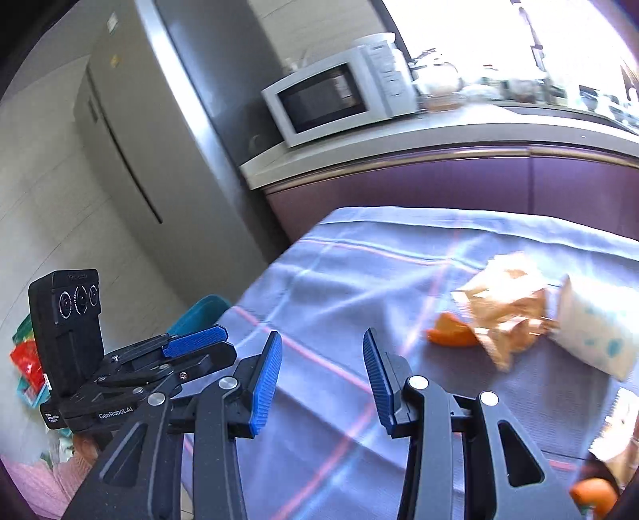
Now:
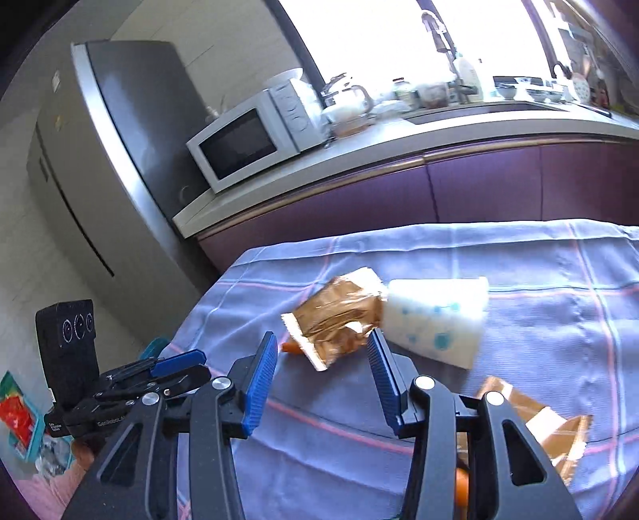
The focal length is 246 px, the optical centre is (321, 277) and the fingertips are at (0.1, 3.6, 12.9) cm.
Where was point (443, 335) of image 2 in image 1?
[616, 342]
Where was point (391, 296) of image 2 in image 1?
[572, 292]
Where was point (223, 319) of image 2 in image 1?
[319, 285]
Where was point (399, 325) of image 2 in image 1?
[579, 325]
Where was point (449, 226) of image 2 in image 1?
[579, 227]
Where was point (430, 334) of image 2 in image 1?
[606, 340]
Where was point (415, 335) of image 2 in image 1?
[595, 339]
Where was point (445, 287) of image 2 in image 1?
[604, 290]
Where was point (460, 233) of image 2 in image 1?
[590, 237]
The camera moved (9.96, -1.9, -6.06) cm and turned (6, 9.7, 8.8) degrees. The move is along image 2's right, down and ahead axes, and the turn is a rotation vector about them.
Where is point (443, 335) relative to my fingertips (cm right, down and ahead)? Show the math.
Same point in image 1: (616, 342)
Lens distortion: too large to triangulate
Depth by eye: about 15.3 cm
Right of the camera: about 8.5 cm
Down from the camera: about 4.0 cm
Offset = (right, down, depth) - fingertips = (8.5, 4.0, 15.3) - (0.1, 3.6, 12.9) = (8.4, 0.4, 2.4) cm
Between the fingers? no
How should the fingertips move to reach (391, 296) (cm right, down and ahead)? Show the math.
Same point in image 1: (572, 292)
Lens distortion: too large to triangulate
Depth by eye: about 18.4 cm
Right of the camera: about 5.4 cm
Down from the camera: about 1.5 cm
Offset = (right, down, depth) - fingertips = (5.4, 1.5, 18.4) - (0.1, 3.6, 12.9) = (5.3, -2.1, 5.5) cm
Between the fingers? no
